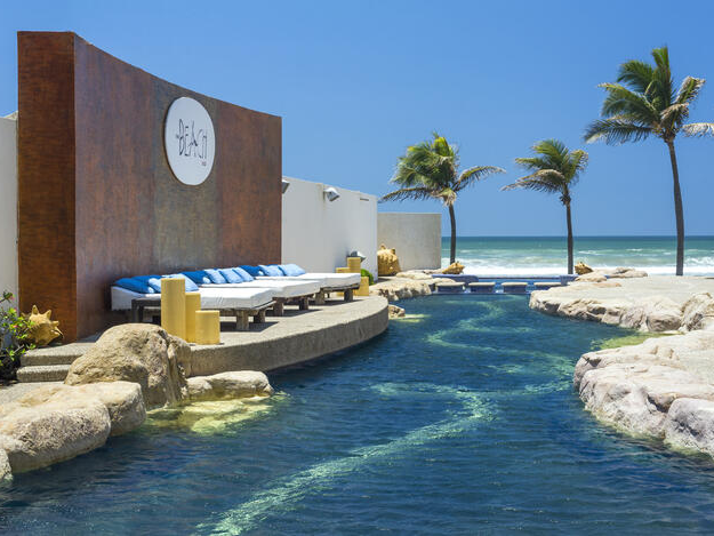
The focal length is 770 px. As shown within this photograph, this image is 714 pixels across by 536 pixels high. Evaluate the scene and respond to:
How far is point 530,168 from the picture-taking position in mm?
30084

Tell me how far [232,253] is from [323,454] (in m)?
8.48

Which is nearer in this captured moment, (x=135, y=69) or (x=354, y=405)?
(x=354, y=405)

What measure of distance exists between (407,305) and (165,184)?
889cm

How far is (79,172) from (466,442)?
5.68m

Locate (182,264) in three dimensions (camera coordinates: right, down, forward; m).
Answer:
(-2.87, -0.06, 12.62)

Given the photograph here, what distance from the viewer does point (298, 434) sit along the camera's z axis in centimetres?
697

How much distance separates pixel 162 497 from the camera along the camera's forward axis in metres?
5.36

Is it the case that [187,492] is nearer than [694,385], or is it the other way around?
[187,492]

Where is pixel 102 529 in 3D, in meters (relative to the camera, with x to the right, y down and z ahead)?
(-1.59, 1.63, 4.80)

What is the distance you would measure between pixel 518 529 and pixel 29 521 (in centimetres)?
308

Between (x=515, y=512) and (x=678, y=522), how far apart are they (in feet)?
3.28

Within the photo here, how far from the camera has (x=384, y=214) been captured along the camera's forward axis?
29.8 metres

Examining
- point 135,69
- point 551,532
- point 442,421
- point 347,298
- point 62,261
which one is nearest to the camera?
point 551,532

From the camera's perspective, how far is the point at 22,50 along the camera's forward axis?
8.98 metres

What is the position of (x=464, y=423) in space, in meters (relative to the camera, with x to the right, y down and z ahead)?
(1.03, 1.49, 7.34)

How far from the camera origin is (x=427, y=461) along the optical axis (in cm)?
619

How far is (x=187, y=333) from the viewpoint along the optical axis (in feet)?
30.3

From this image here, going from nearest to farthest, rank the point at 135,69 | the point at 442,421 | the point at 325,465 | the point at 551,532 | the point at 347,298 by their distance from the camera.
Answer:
the point at 551,532, the point at 325,465, the point at 442,421, the point at 135,69, the point at 347,298

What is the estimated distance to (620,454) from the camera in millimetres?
6293

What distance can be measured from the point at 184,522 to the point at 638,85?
80.4 feet

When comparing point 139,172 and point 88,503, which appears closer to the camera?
point 88,503

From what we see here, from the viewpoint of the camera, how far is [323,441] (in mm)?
6771
